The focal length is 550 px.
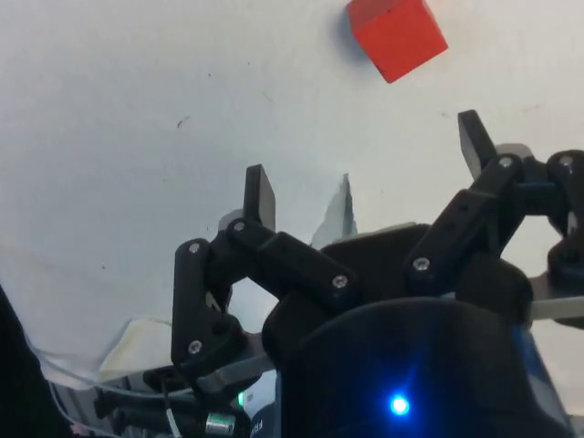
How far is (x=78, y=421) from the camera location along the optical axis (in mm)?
837

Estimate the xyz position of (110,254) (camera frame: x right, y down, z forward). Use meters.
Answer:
(-0.196, 0.027, 0.596)

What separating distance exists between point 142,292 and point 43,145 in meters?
0.208

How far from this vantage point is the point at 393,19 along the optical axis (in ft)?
1.222

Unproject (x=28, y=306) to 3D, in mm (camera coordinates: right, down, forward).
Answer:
(-310, 90, 655)

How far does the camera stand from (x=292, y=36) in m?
0.432

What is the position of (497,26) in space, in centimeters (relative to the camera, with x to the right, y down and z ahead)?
(15.6, -15.5, 42.8)

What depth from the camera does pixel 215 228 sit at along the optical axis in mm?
570

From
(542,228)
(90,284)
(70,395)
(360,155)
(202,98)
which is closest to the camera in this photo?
(202,98)

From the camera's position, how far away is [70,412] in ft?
2.718

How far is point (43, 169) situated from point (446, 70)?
370 millimetres

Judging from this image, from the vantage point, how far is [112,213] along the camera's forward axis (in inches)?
21.90

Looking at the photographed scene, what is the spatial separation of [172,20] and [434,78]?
0.213 metres

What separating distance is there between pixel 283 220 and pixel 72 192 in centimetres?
20.5

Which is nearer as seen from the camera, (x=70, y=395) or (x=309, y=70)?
(x=309, y=70)

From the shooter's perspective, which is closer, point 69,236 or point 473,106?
point 473,106

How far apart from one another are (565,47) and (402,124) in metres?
0.137

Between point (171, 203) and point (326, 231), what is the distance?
0.520ft

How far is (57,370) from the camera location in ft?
2.420

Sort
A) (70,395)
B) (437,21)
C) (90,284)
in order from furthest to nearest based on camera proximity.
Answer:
(70,395), (90,284), (437,21)

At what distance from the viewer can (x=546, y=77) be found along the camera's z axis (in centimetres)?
45.7

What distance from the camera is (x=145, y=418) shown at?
76.6 centimetres

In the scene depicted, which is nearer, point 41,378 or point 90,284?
point 90,284
